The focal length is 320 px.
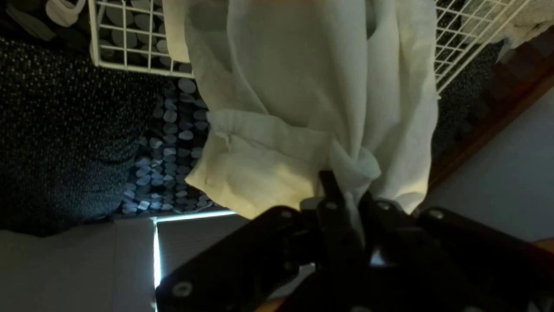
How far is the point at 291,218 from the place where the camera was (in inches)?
4.60

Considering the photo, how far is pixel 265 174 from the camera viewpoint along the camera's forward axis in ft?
0.563

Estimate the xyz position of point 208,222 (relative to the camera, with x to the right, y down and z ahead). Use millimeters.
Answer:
(-327, 303, 1470)

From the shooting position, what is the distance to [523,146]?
1076mm

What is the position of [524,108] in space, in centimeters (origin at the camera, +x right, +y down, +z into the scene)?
(81.0, -16.0, 105.0)

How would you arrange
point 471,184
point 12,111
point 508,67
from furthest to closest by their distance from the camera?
1. point 471,184
2. point 508,67
3. point 12,111

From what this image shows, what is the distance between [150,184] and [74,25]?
0.631m

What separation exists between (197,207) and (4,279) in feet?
2.218

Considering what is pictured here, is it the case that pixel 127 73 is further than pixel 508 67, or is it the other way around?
pixel 508 67

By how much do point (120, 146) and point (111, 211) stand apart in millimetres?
361

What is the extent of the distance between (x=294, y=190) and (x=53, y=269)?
1319 mm

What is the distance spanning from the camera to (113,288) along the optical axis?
1.174m

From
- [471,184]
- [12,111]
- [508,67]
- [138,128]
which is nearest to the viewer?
[12,111]

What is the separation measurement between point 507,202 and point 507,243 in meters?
1.276

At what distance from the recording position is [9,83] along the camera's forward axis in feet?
2.016

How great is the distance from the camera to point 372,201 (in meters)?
0.131

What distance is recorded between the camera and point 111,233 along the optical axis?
128.4 centimetres

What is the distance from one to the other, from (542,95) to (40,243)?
178.6 centimetres

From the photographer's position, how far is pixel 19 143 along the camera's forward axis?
692mm

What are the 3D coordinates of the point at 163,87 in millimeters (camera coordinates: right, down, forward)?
(-308, -184, 843)

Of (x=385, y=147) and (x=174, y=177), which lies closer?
(x=385, y=147)

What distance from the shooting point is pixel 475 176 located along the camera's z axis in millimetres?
1232

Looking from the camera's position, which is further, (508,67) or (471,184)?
(471,184)
